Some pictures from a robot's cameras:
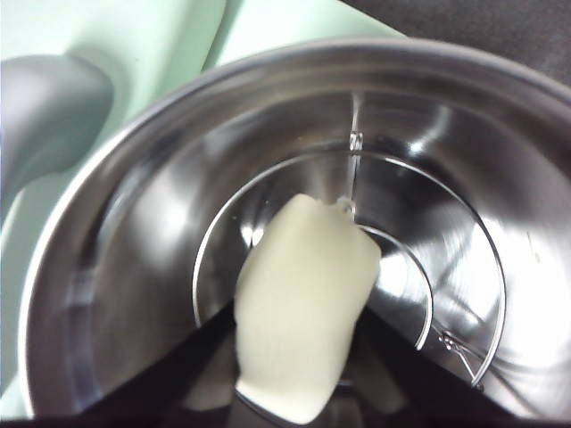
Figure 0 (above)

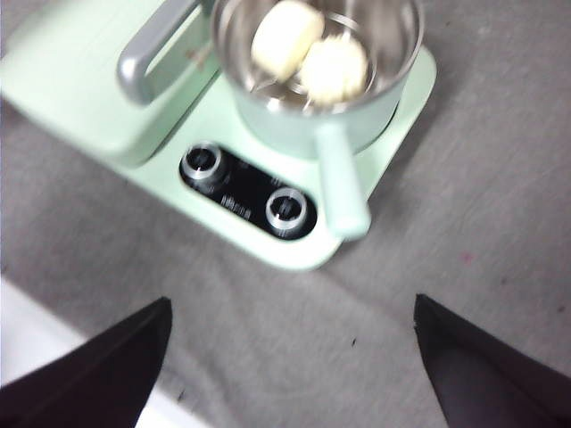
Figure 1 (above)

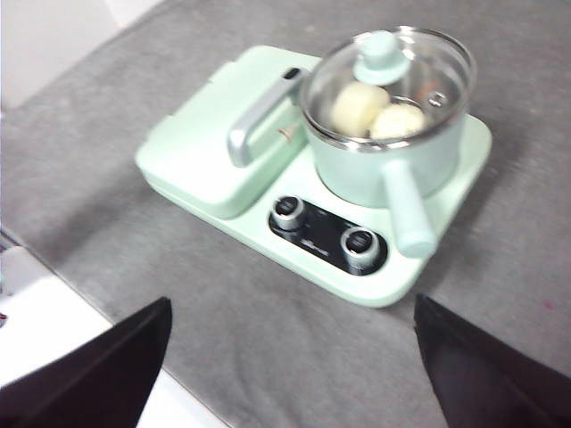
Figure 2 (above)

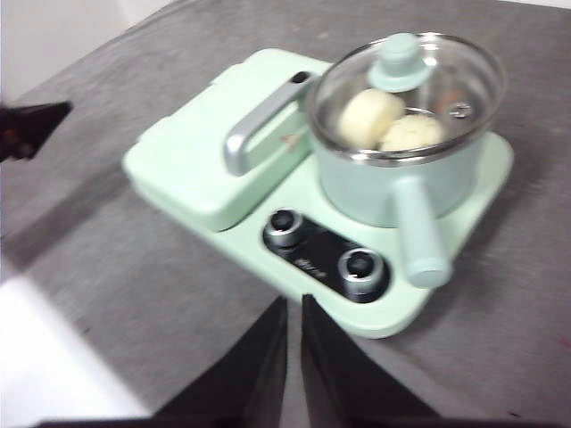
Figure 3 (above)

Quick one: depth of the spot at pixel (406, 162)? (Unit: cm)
Approx. 29.9 centimeters.
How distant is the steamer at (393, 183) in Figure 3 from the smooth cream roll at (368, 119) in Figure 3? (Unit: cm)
Approx. 7.5 centimeters.
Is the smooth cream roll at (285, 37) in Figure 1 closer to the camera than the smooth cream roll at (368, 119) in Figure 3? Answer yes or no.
Yes.
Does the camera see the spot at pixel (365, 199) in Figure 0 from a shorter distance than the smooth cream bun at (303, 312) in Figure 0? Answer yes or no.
No.
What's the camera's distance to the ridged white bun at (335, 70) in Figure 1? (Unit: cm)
Approx. 30.8 centimeters.
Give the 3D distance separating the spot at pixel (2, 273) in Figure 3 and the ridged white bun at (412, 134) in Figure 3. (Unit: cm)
Approx. 49.4 centimeters.
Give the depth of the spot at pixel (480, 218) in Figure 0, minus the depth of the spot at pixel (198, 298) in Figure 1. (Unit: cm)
-24.8 centimeters.
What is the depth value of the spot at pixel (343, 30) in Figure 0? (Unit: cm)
Approx. 13.3 centimeters.
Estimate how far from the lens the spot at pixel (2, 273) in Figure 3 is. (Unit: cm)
Approx. 48.6 centimeters.
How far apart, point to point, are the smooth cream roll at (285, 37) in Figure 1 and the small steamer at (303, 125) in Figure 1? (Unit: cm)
Approx. 7.4 centimeters.
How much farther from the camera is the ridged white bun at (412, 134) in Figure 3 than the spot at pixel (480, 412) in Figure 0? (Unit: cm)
27.3 centimeters.
